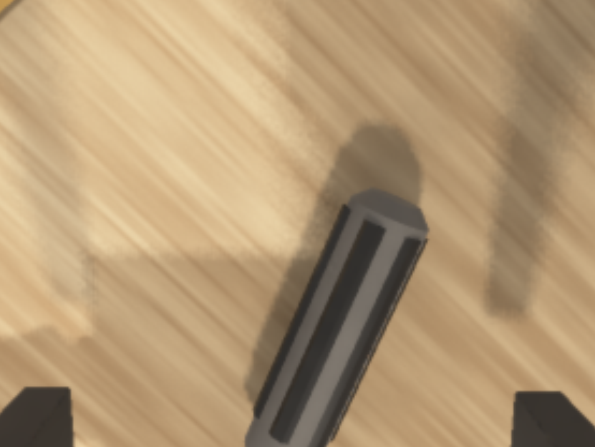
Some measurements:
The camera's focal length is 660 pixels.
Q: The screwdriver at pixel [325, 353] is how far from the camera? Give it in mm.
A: 126
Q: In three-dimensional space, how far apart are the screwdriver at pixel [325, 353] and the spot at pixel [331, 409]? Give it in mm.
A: 12
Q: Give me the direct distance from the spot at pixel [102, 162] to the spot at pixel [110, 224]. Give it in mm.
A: 13
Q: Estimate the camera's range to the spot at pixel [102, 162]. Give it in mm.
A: 136
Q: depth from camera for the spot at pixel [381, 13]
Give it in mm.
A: 130
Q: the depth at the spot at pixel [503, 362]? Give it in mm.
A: 145
